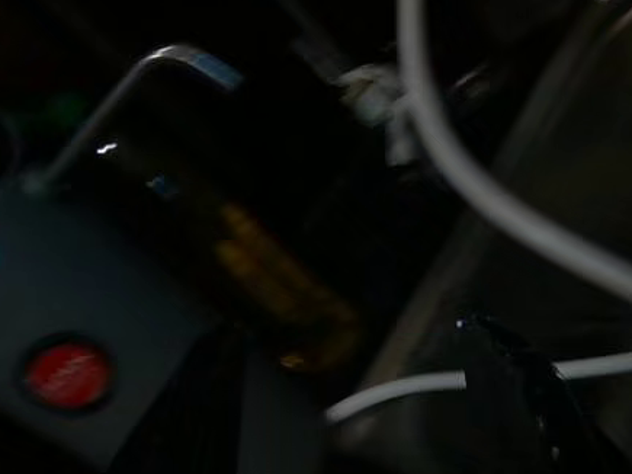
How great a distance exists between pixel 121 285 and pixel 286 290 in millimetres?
146

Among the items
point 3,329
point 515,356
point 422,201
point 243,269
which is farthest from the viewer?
point 422,201

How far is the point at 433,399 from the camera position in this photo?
407 millimetres

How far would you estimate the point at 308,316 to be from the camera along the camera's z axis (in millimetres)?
442

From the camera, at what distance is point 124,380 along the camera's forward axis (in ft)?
1.00

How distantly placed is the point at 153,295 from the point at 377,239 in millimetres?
262

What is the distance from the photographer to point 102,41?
452mm

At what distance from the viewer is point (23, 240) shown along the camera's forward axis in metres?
0.29

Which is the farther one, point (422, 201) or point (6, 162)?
point (422, 201)

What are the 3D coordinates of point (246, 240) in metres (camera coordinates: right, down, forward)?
(-0.049, 0.002, 0.415)

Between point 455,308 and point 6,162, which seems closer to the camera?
point 6,162

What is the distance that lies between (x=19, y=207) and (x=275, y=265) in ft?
0.61

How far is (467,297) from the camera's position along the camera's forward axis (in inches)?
17.99

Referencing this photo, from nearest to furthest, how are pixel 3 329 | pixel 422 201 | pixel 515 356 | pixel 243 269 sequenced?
pixel 515 356 → pixel 3 329 → pixel 243 269 → pixel 422 201

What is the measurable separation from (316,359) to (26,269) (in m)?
0.23

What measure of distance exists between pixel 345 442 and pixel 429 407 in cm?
6.3

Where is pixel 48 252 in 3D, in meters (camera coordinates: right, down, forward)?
(-0.133, 0.008, 0.292)

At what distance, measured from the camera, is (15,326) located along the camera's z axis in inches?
11.17

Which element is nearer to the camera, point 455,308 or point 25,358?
point 25,358

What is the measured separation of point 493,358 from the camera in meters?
0.09

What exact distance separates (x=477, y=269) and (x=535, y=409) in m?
0.40

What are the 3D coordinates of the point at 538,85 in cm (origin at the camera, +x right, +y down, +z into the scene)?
(20.7, -14.2, 56.0)

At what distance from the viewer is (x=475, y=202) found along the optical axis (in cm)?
32.4
